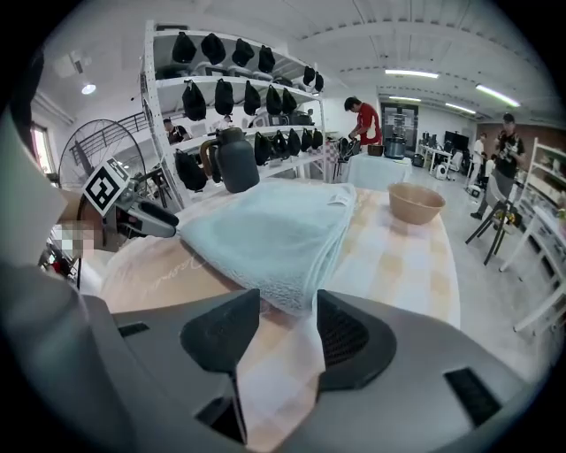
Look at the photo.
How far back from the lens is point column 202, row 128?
~421.9 centimeters
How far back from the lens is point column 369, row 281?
~13.2 centimeters
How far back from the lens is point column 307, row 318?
~11.4 centimeters
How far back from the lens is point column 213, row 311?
~6.2 centimeters
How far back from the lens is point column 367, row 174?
~125.9 centimeters
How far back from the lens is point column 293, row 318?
~11.6 centimeters
